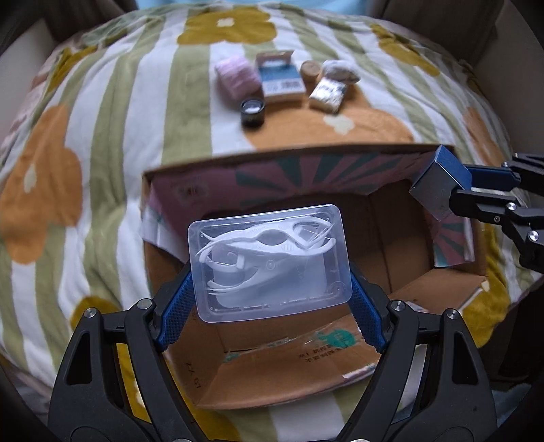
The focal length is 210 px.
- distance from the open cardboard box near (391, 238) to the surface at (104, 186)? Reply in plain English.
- The surface at (104, 186) lies at a distance from the open cardboard box near (391, 238) of about 40.0 cm.
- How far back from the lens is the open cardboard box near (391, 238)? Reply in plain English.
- The open cardboard box near (391, 238) lies at roughly 23.7 cm from the camera.
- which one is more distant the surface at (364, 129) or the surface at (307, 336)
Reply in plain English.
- Depth comparison of the surface at (364, 129) and the surface at (307, 336): the farther is the surface at (364, 129).
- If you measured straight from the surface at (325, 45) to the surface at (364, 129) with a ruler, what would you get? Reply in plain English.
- Measured point to point, the surface at (325, 45) and the surface at (364, 129) are 28.0 cm apart.
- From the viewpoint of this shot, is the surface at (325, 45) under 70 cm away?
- yes
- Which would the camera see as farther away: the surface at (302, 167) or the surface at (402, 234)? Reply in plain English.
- Of the surface at (302, 167) and the surface at (402, 234), the more remote from the camera is the surface at (402, 234).
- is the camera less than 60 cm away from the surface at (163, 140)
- yes
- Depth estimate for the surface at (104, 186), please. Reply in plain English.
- The scene depth at the surface at (104, 186) is 22.9 cm.
